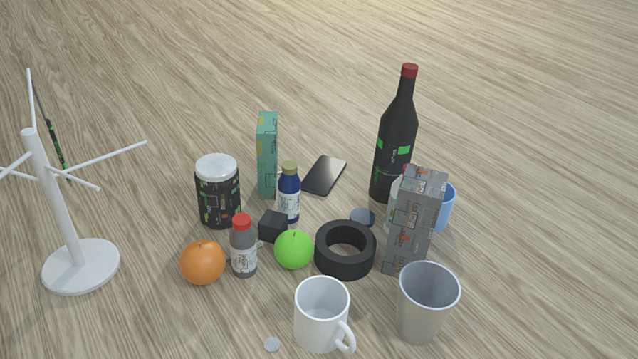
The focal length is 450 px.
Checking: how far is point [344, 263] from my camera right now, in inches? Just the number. 30.2
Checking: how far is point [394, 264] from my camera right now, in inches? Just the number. 31.2
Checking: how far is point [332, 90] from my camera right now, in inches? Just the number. 54.1
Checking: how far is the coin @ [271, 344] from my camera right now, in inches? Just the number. 27.2
